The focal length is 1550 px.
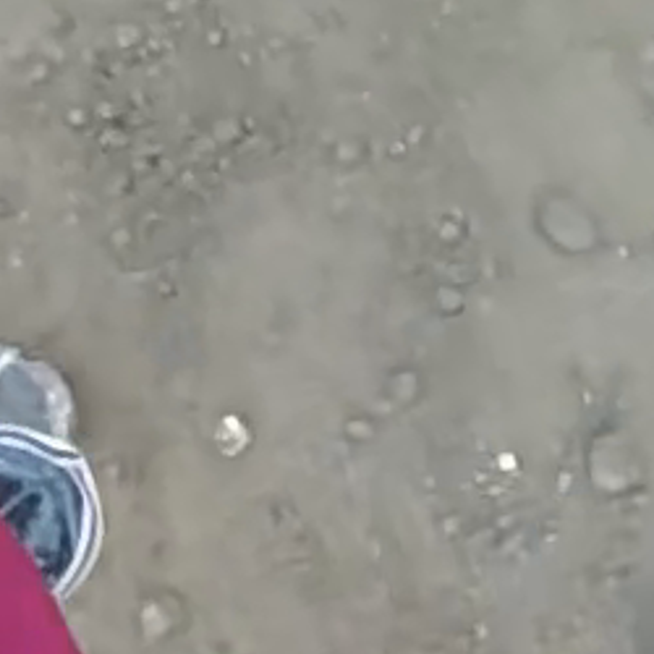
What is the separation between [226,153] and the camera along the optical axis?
1.44 m

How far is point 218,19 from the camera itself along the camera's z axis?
1.48 m

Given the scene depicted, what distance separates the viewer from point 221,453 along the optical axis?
4.483ft

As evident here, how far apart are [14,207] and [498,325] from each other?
0.46 metres

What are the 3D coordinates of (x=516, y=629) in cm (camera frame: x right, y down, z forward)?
(15.7, 24.8, 130.3)

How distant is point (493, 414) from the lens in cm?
135.6

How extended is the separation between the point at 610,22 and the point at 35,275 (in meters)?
0.59

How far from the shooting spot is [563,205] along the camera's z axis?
1.40 meters

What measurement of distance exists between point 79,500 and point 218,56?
2.389 feet

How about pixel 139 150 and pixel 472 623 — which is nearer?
pixel 472 623

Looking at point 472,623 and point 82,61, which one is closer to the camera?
point 472,623

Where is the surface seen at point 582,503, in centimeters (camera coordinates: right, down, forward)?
(21.7, 14.9, 133.3)

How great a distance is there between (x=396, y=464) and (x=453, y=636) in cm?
15.1

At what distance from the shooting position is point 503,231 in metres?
1.40

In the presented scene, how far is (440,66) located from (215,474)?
17.26 inches

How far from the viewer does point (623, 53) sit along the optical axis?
1455mm

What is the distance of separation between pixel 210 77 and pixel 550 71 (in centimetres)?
32.4

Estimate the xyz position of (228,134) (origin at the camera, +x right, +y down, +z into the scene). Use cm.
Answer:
(-9.2, -18.0, 144.3)

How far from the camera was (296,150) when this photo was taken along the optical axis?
4.697ft

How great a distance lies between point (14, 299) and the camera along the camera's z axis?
1412 mm
